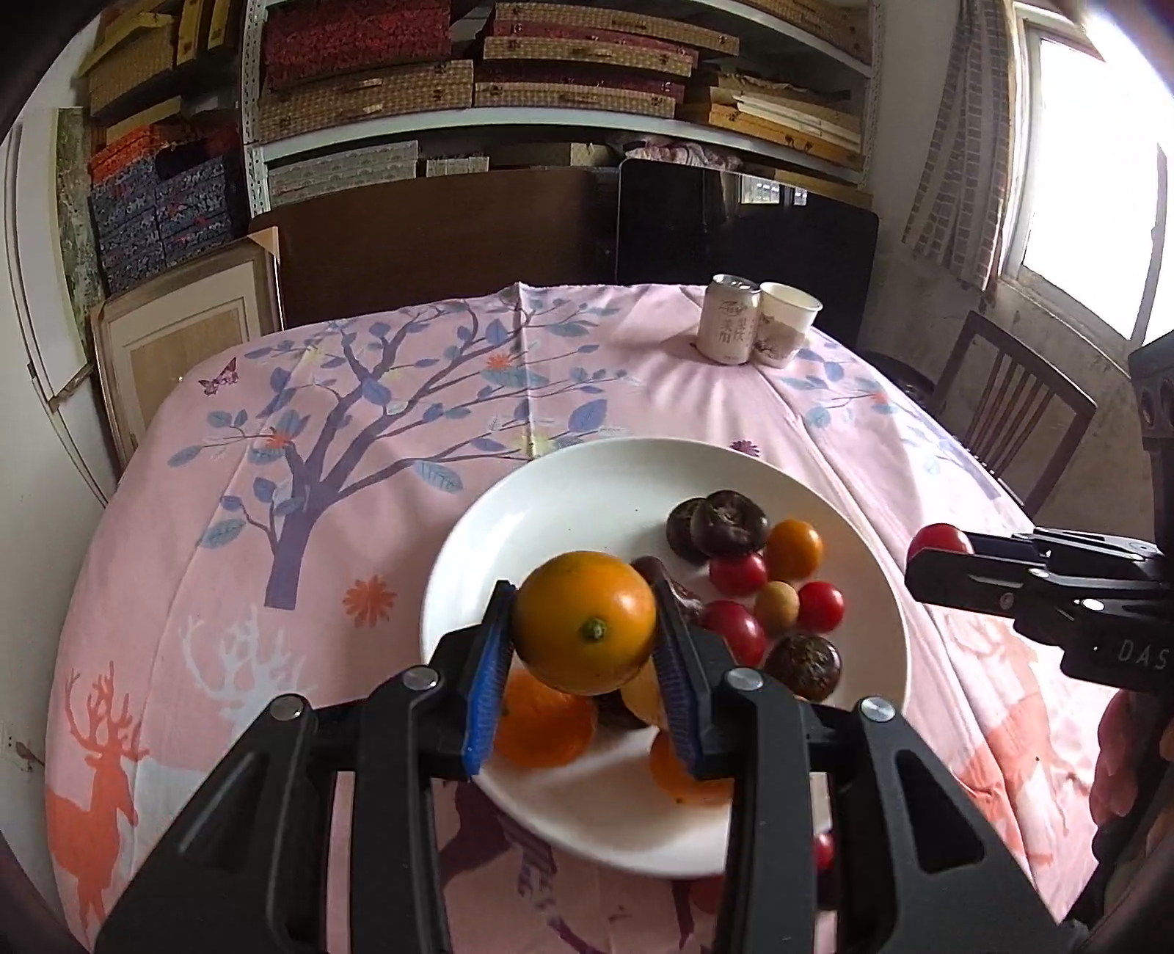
Question: What depth would a depth sensor at the camera report for the white can at (727, 329)?
Answer: About 44.6 cm

Question: whats closer to the camera the small red tomato at (723, 617) or the white plate at (601, 494)
Answer: The small red tomato

Question: Tell me how wide the orange at (585, 610) is.
Answer: About 3.3 cm

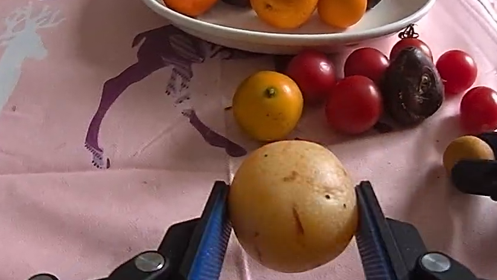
Question: What depth would a depth sensor at the camera report for the small red tomato at (355, 104)?
Answer: About 19.3 cm

Question: Tell me how wide the small red tomato at (355, 104) is.
Answer: About 3.0 cm

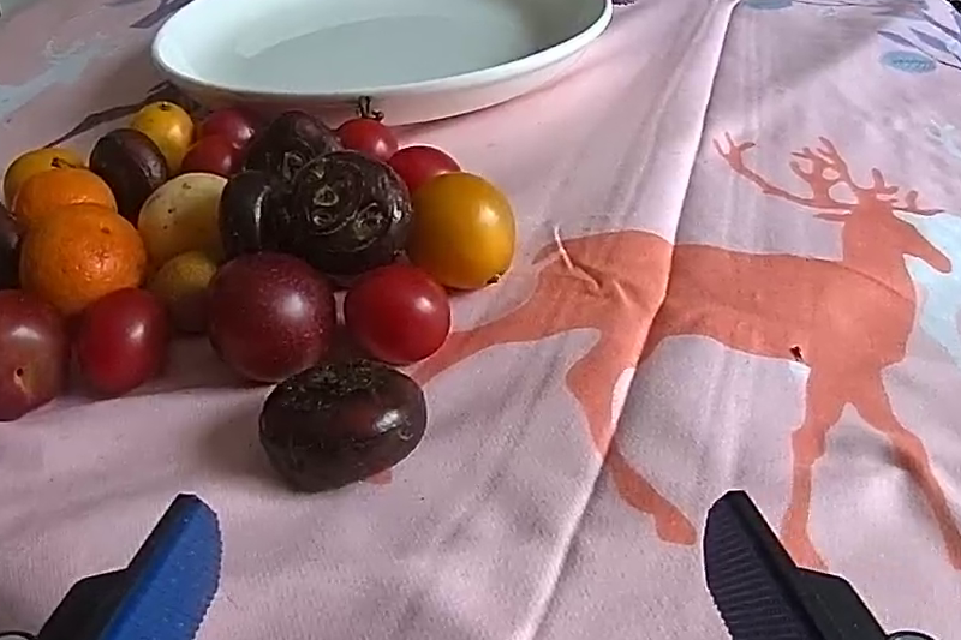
Question: What depth would a depth sensor at the camera report for the red tomato at (397, 305)?
Answer: About 21.2 cm

Question: Tell me how wide the red tomato at (397, 305) is.
Answer: About 3.0 cm

